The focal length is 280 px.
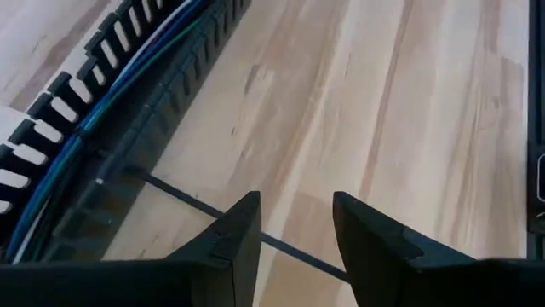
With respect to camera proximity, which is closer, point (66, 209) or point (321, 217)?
point (66, 209)

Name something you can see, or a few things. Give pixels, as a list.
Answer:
- cables (95, 114)

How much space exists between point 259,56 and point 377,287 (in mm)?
192

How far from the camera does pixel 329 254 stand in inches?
7.38

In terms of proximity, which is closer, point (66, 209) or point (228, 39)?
point (66, 209)

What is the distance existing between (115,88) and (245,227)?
0.151 m

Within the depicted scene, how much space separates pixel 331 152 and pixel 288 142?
35 mm

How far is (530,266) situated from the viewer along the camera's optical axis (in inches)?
1.40

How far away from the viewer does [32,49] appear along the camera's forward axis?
0.609 feet

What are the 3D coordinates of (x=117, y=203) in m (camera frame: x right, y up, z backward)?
(-0.084, -0.025, -0.146)

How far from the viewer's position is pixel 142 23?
0.184 meters

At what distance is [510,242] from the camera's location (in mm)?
221

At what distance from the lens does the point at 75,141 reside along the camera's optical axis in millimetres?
159

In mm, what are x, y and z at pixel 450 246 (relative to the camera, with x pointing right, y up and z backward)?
(135, -69, -210)

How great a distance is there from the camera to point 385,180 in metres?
0.215

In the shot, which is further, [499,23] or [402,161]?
[499,23]

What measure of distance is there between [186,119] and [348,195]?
0.443 ft

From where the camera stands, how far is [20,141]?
127 millimetres
